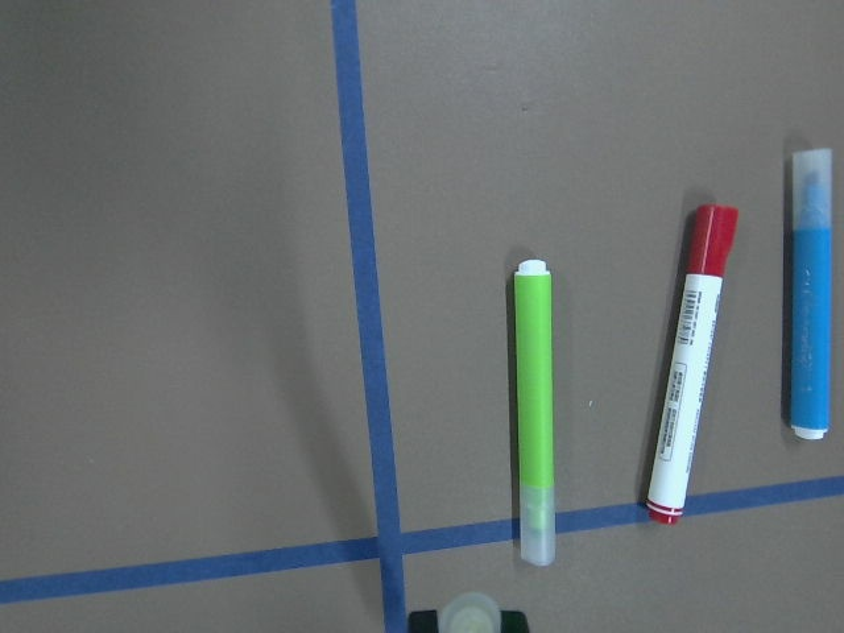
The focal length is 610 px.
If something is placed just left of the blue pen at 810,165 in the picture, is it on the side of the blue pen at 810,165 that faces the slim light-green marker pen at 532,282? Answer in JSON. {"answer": "yes"}
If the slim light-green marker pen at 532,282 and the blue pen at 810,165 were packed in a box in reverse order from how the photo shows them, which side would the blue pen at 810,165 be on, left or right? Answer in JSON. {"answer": "left"}
